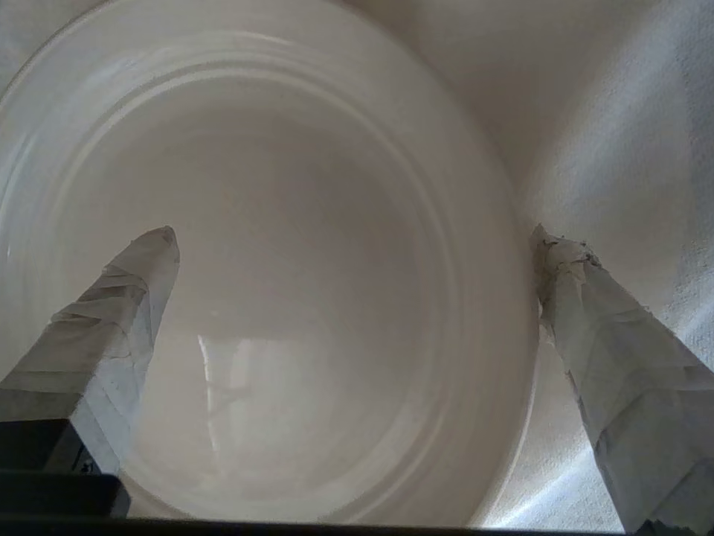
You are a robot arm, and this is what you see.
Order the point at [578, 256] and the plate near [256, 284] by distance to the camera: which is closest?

point at [578, 256]

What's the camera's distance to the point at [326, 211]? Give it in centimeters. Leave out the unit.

13.6

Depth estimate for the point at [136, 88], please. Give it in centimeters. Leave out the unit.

13.8

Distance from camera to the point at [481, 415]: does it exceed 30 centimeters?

nope

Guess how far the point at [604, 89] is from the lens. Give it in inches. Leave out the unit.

4.9

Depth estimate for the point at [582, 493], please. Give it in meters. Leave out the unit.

0.152

